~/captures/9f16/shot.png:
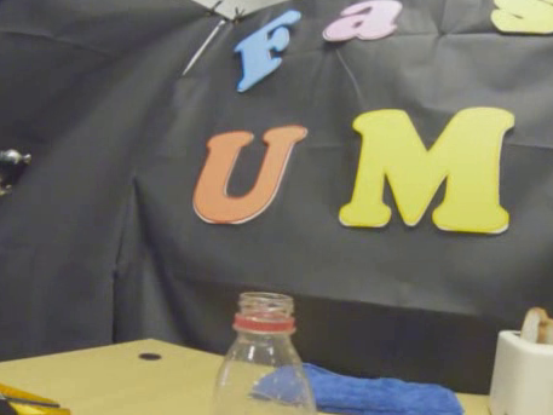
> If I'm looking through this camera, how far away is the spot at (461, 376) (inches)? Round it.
24in
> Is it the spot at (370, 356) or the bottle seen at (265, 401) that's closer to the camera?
The bottle seen at (265, 401)
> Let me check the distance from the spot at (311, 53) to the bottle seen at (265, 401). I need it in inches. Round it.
50in
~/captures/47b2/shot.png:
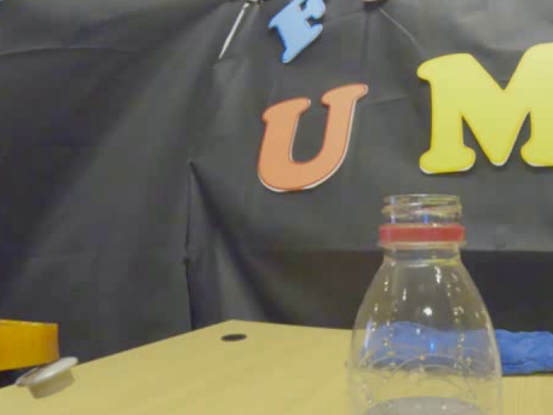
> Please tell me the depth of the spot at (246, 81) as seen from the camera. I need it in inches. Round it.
56in
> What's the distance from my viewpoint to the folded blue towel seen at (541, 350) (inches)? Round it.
17in
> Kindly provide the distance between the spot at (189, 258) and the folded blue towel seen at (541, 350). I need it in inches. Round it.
46in
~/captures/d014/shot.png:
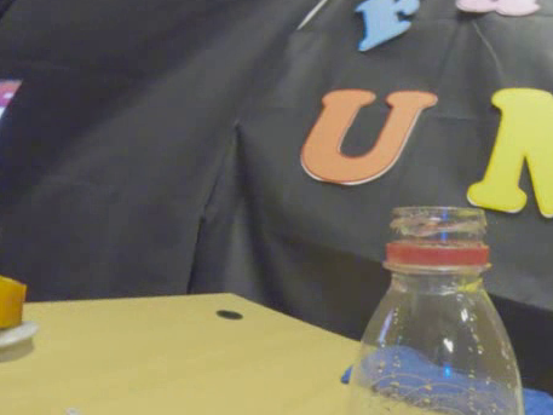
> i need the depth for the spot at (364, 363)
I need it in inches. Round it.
4in
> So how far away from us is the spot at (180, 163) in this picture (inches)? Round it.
51in
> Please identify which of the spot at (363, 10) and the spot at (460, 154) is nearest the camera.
The spot at (460, 154)
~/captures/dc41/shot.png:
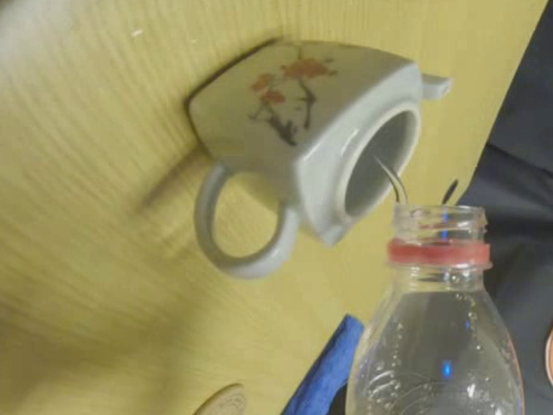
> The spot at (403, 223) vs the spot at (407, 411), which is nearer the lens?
The spot at (407, 411)
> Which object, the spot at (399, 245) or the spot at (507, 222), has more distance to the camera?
The spot at (507, 222)
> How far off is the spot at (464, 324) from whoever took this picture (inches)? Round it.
4in
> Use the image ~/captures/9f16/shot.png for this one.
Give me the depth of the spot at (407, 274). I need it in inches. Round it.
29in
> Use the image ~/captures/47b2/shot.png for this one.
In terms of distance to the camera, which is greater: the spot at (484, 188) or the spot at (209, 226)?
The spot at (209, 226)
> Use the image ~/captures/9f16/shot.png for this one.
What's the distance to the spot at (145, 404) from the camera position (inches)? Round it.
22in
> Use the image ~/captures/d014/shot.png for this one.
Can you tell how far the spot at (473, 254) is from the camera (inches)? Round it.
4in
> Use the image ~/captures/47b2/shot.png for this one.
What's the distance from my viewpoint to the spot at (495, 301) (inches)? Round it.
24in
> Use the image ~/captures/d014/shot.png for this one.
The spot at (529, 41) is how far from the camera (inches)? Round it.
30in
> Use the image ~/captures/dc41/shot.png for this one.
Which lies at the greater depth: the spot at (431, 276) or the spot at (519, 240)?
The spot at (519, 240)
